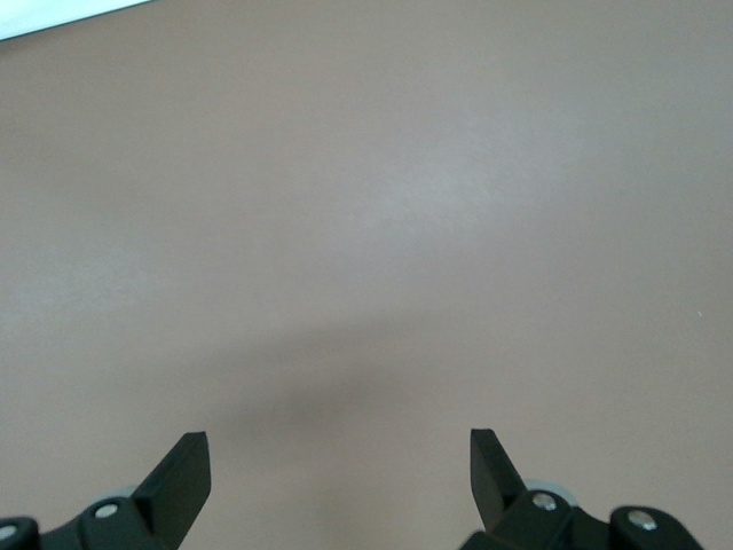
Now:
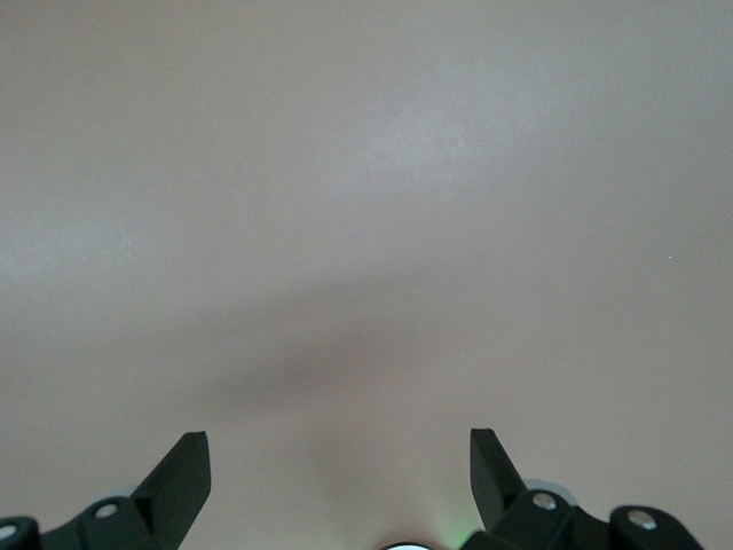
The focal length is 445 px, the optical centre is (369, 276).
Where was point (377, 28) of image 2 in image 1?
[402, 77]
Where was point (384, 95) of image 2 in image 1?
[406, 142]
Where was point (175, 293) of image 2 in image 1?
[185, 333]
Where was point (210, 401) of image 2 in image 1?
[213, 449]
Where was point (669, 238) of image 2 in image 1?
[697, 293]
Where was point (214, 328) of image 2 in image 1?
[223, 371]
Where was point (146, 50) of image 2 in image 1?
[174, 92]
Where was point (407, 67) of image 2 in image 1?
[430, 115]
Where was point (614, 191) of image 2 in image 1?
[639, 243]
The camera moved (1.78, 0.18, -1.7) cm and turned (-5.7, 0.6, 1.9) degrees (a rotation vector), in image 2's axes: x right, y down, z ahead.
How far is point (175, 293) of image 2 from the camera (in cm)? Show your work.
In image 1: (185, 333)
Lens distortion: small
Without the rotation = (185, 333) rotated by (5.7, -0.6, -1.9) degrees = (182, 295)
Shift in x = 182 - 175 = 7 px, too small to triangulate
Depth ≈ 64.4 cm
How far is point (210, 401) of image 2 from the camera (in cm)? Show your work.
In image 1: (213, 449)
Lens distortion: small
Without the rotation = (213, 449) rotated by (5.7, -0.6, -1.9) degrees = (218, 405)
Shift in x = 218 - 210 = 8 px, too small to triangulate
Depth ≈ 66.7 cm
